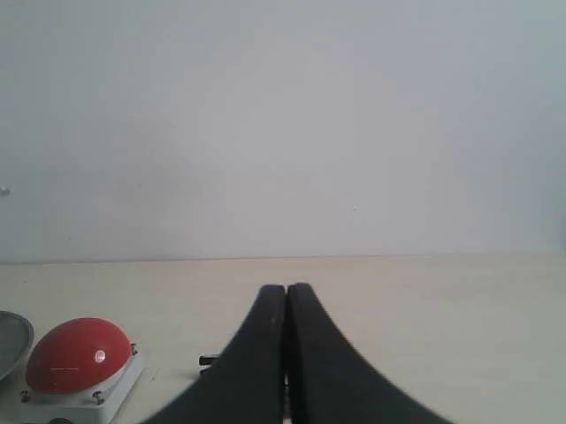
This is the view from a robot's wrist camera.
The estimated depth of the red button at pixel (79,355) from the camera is 39.2 cm.
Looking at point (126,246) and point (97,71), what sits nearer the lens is point (97,71).
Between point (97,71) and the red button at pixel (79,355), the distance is 40.4 cm.
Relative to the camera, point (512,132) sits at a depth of 64.1 cm.
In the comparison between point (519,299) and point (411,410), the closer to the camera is point (411,410).
